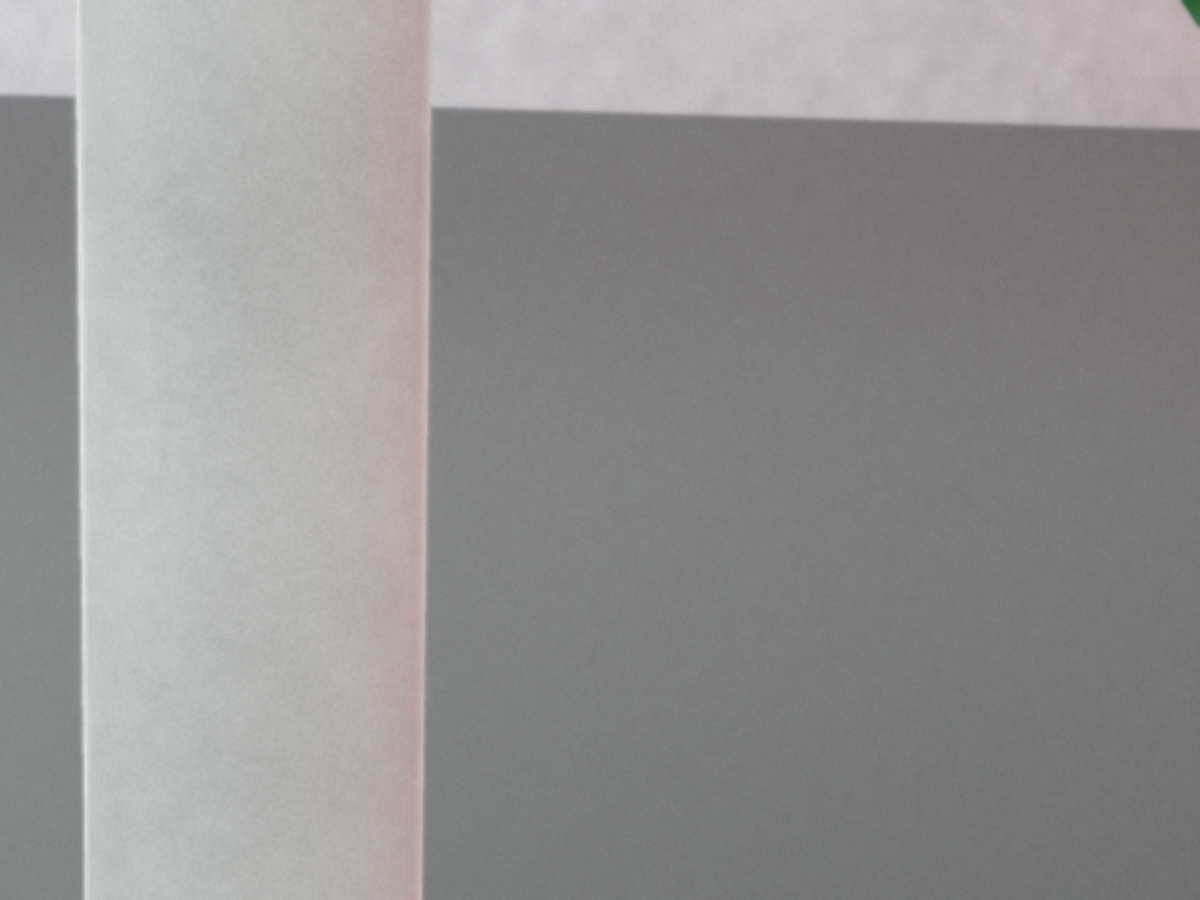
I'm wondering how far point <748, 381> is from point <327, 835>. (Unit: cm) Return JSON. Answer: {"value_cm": 191}
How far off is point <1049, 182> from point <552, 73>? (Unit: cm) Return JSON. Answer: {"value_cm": 85}
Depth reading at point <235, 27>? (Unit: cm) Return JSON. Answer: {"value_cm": 44}
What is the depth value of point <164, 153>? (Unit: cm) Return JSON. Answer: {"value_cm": 44}
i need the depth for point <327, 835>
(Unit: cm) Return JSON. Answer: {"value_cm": 46}
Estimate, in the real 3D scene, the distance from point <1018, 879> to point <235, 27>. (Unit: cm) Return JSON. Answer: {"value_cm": 86}
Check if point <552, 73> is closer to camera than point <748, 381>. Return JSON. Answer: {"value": false}
